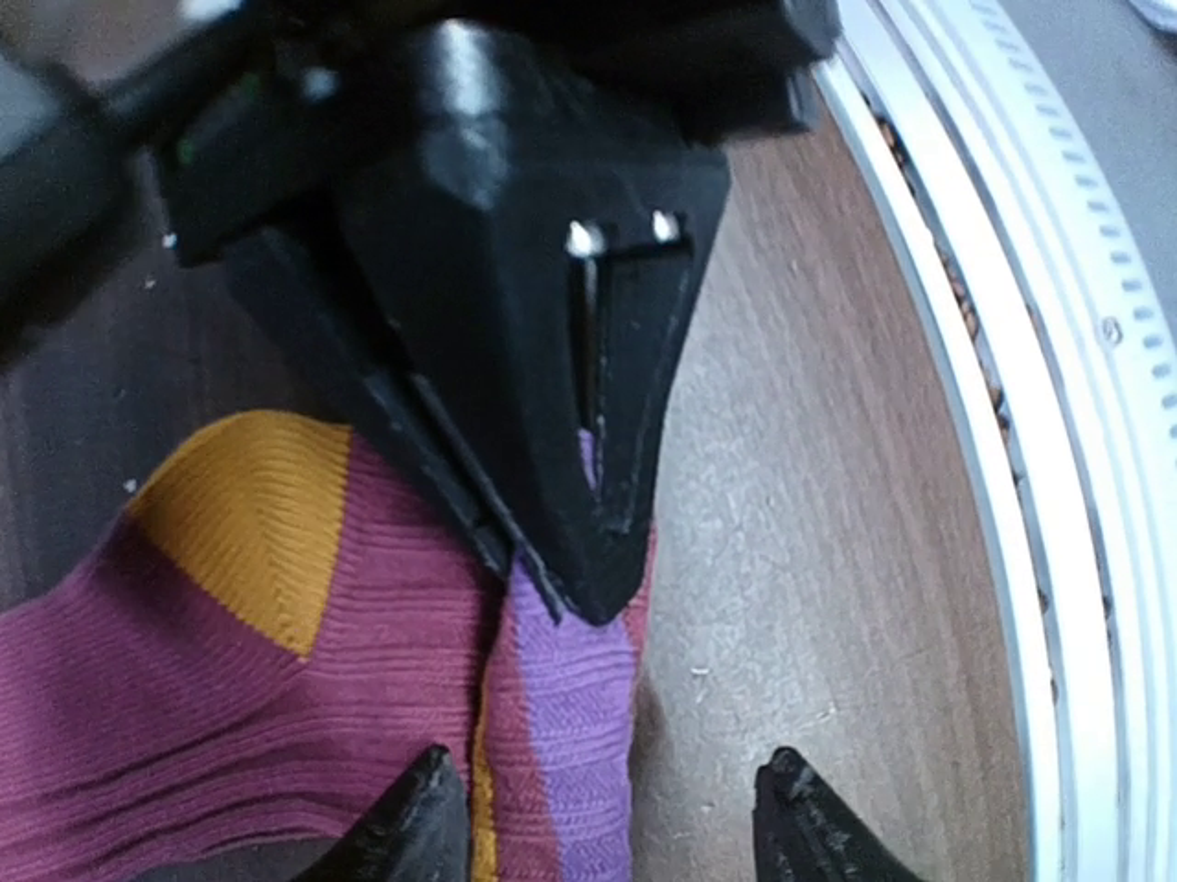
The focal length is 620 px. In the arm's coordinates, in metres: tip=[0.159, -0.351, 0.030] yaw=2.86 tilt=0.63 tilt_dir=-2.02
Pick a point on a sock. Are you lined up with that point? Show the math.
Sock: pixel (263, 644)
Spot straight below the gripper: (610, 780)
Error right in the picture ≈ -0.066 m
Error up in the picture ≈ 0.018 m
Picture right, in the arm's axes = (cos(yaw), sin(yaw)) = (cos(2.86), sin(2.86)) = (-0.961, 0.278)
Picture up, in the arm's axes = (-sin(yaw), cos(yaw)) = (-0.278, -0.961)
Move = error right × picture right + error up × picture up = -0.066 × (-0.961, 0.278) + 0.018 × (-0.278, -0.961) = (0.058, -0.036) m
New position = tip + move = (0.159, -0.351) + (0.058, -0.036) = (0.217, -0.387) m
Length of the move = √(0.058² + (-0.036)²) = 0.068 m
Lined up (within 0.02 m)? 0.068 ≥ 0.02, so no
